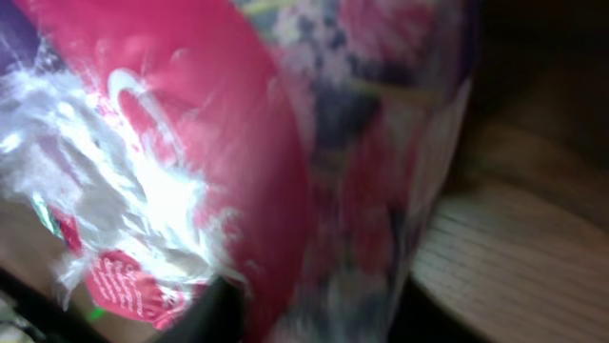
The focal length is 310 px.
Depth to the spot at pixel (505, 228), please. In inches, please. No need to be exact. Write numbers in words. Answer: four inches
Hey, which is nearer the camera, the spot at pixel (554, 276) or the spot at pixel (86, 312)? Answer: the spot at pixel (554, 276)
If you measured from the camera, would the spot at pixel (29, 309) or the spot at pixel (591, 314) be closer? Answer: the spot at pixel (591, 314)
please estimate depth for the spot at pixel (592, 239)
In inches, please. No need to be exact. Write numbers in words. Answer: three inches
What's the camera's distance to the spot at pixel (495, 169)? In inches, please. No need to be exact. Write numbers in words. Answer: three inches
